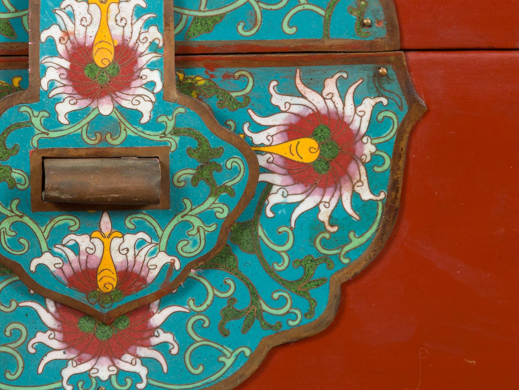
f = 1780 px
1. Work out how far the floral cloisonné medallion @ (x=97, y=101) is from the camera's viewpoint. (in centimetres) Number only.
70.6
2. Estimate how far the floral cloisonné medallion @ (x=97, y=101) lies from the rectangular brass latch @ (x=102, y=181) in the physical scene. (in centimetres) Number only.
3.2
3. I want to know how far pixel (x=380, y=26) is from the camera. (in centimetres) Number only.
71.2
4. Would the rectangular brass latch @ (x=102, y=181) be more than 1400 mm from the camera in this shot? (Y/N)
N.
